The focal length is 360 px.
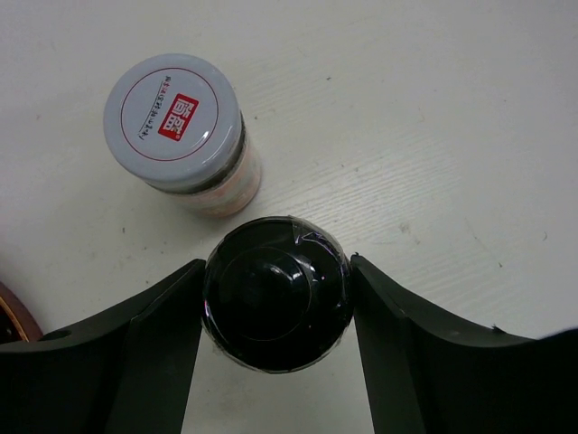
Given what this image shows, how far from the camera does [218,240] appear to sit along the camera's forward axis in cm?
24.2

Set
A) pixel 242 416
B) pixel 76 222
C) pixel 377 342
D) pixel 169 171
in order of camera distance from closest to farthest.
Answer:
pixel 377 342 < pixel 169 171 < pixel 242 416 < pixel 76 222

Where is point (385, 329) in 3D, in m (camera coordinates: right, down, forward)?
(0.025, 0.029, 0.094)

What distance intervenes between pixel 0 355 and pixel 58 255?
0.232 meters

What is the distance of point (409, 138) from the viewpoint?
0.821 ft

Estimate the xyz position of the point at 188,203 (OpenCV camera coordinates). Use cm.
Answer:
(-5.7, -0.9, 19.7)

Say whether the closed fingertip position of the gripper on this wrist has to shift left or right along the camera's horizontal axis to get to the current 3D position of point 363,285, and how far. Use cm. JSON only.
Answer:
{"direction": "right", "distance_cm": 3.0}

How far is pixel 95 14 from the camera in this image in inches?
10.76

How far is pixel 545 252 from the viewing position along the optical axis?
235 millimetres

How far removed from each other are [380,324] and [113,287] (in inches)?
7.94

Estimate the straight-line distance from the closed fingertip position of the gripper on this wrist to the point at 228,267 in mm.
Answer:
33

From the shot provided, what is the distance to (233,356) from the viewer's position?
0.117 m

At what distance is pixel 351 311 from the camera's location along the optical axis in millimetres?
124

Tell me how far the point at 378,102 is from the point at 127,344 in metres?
0.233

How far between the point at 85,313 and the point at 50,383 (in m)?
0.213

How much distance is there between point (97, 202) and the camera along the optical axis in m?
0.248

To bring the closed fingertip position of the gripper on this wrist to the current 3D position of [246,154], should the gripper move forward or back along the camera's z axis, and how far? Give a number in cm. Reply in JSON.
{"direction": "forward", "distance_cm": 3.3}

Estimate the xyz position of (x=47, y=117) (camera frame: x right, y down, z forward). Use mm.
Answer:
(-180, -76, 260)

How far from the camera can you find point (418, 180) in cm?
24.5

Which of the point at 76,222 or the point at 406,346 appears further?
the point at 76,222

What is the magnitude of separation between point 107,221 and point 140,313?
18.3 cm

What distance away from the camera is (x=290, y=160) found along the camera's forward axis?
24.9 centimetres

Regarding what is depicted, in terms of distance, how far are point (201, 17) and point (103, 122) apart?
161mm

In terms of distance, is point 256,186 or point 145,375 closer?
point 145,375

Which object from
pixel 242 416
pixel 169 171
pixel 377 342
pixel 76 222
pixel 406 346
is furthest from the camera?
pixel 76 222

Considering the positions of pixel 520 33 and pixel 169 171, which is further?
pixel 520 33

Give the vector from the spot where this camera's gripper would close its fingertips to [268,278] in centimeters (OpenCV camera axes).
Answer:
(-0.2, 0.0, -3.5)
